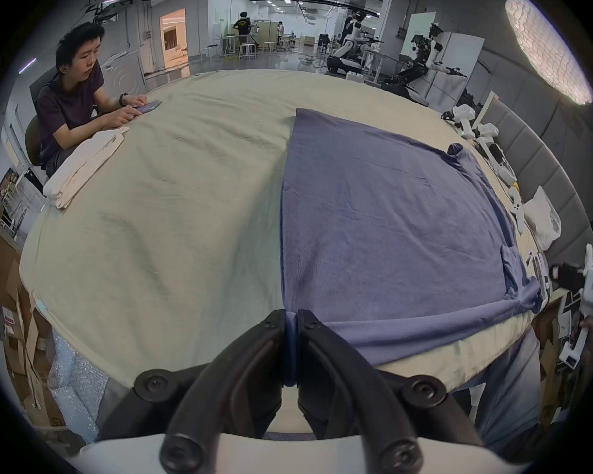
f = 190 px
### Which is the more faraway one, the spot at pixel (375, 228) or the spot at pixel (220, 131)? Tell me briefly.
That would be the spot at pixel (220, 131).

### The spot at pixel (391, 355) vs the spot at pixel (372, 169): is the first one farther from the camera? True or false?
False.

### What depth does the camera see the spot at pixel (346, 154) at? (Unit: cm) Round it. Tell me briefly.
I'd say 30 cm.

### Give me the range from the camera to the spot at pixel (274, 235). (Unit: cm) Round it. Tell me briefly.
It's about 20 cm away.

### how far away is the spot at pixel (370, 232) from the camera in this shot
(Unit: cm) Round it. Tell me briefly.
The depth is 22 cm.

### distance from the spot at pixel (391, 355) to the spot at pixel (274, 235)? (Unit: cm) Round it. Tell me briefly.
It comes to 18 cm.

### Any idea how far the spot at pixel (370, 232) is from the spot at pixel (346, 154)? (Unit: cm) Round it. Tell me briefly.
Close to 16 cm.

